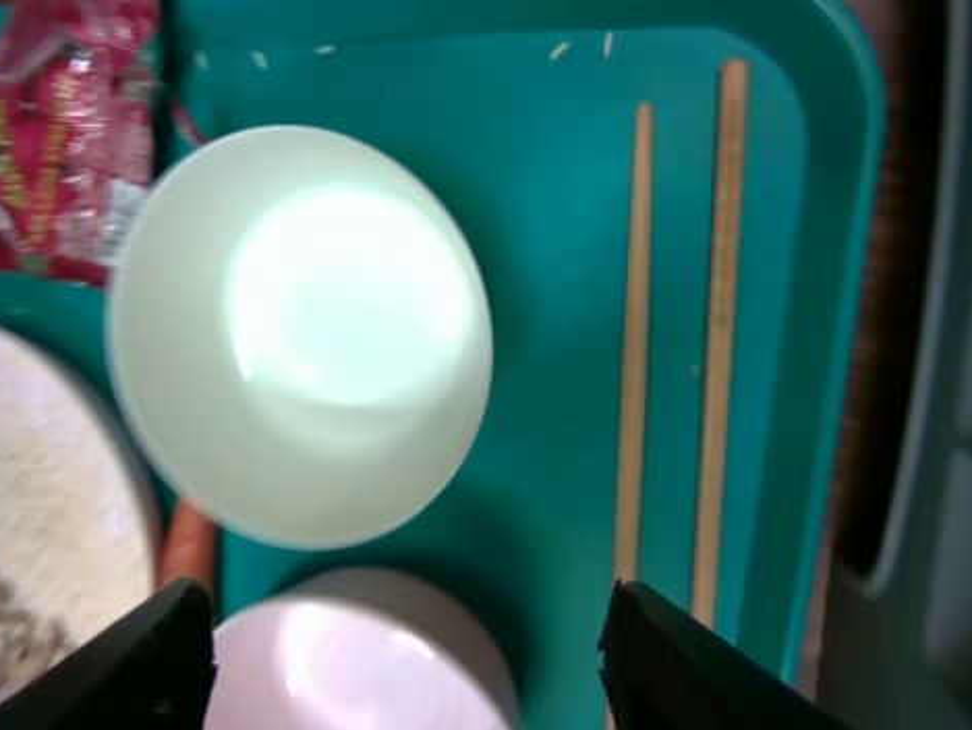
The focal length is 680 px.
Looking at the picture, would you say the teal tray at (438, 81) is left or right of the red wrapper at (61, 169)?
right
right or left: the white bowl at (299, 318) position relative to gripper in the photo?
left
In the image, does the teal tray at (438, 81) appear up or down from the white bowl at (299, 318)?
up
Relative to where the red wrapper at (61, 169) is in the frame, is the white bowl at (299, 318) up or down?
down
Does a 26 centimeters forward stroke of the gripper carry the fingertips past the white bowl at (299, 318)? (Y/N)
Y
